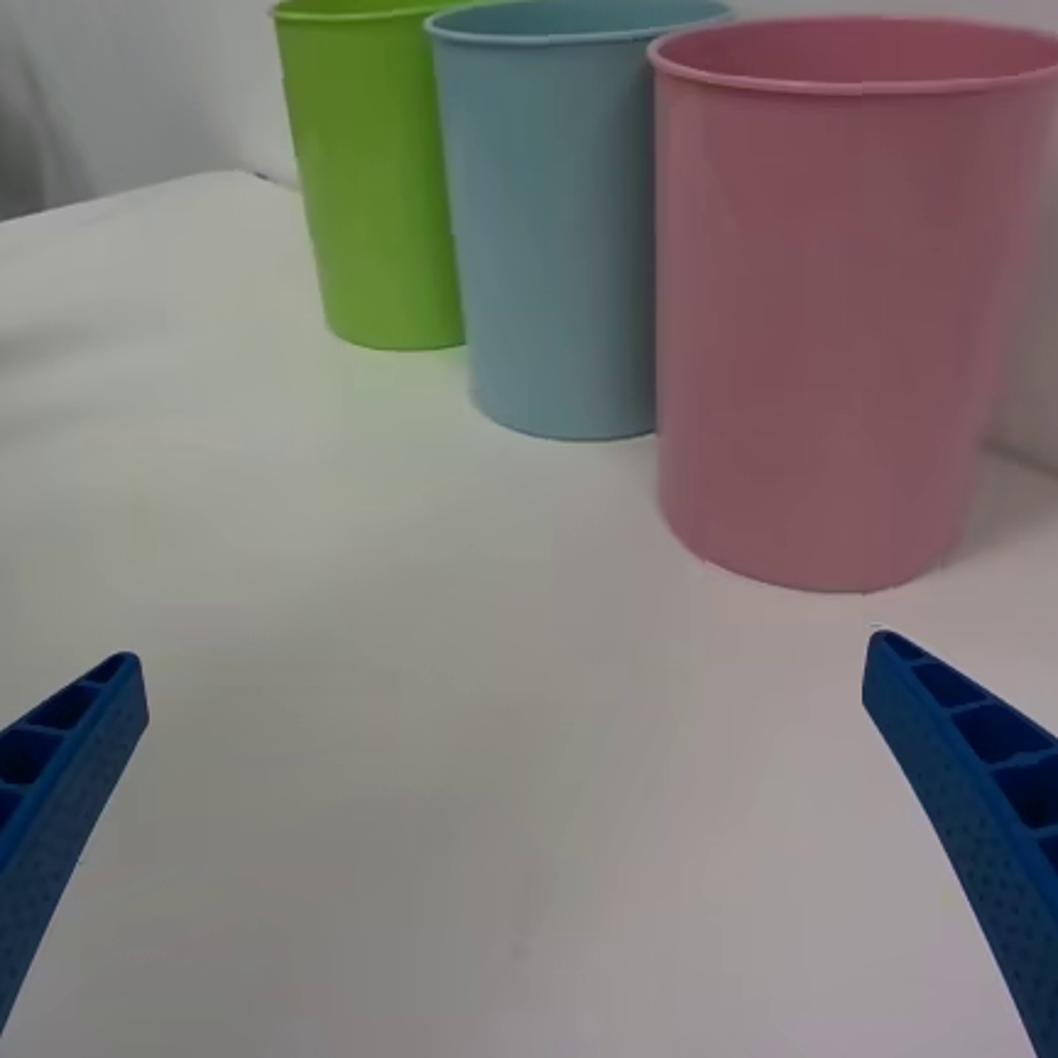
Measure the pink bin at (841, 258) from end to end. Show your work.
Physical span ≈ 26.2 cm
Opposite edges: (864, 18), (864, 589)
Span in the image = 589 - 18 = 571 px
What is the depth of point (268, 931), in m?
0.30
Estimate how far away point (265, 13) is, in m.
0.96
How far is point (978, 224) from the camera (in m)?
0.35
